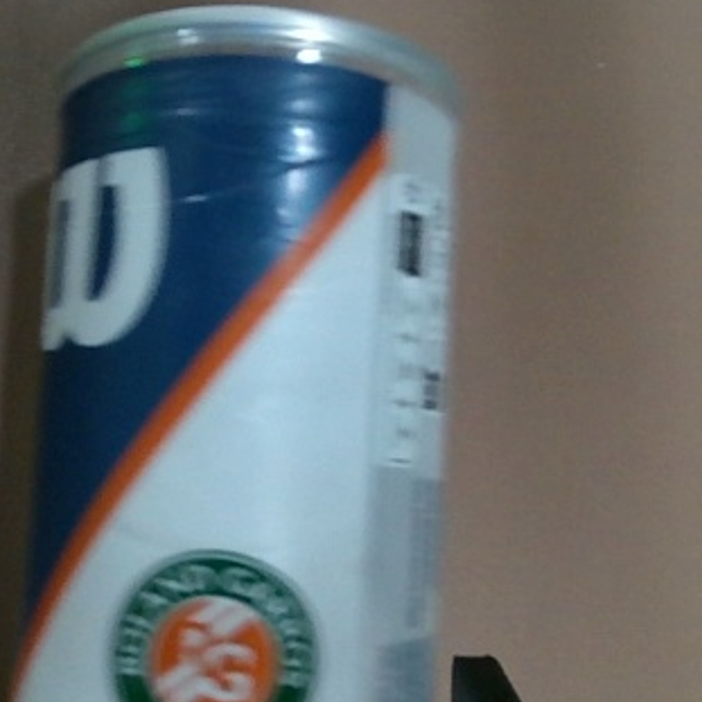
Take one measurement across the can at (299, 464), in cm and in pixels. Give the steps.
Physical size ≈ 7.7 cm
Edge pixels: (39, 453), (441, 471)
Size in pixels = √((441 - 39)² + (471 - 453)²) = 402 px
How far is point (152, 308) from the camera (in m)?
0.154
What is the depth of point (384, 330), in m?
0.159
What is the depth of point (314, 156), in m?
0.156
